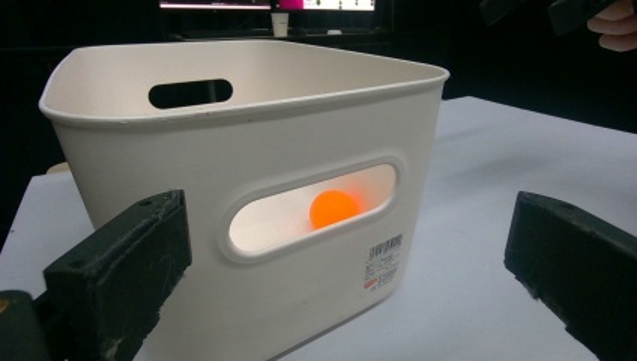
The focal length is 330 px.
Prompt: Please report the distance between the lens and pixel x=6, y=187.
Response: 107.5 cm

Prompt: From this vantage point, how far off is pixel x=598, y=164?
Response: 43.2 cm

Prompt: Camera-to-pixel x=72, y=185 range?
Response: 38.1 cm

Prompt: Which is more close to camera, pixel x=24, y=148 or pixel x=514, y=194?
Response: Pixel x=514, y=194

Prompt: Let me check the distance from pixel x=6, y=187 to pixel x=72, y=185.
Response: 101.9 cm

Prompt: distance camera pixel x=214, y=200
Response: 12.3 cm

